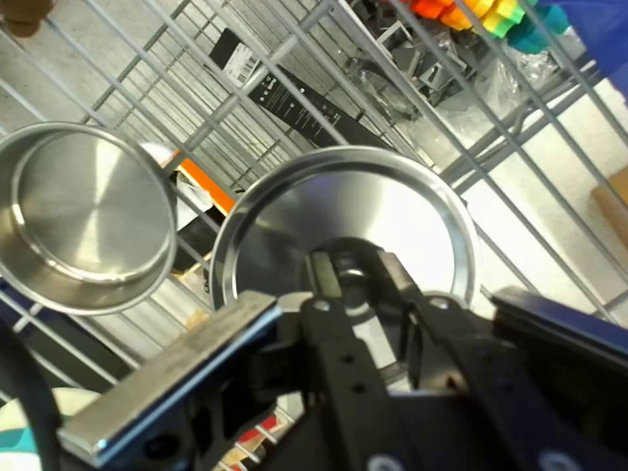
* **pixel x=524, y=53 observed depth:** 604 mm.
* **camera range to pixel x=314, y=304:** 128 mm.
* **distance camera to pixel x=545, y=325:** 120 mm.
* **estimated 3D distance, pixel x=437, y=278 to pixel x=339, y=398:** 129 mm.
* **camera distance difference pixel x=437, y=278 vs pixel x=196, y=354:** 103 mm.
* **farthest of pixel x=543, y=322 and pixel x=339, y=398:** Pixel x=543, y=322.
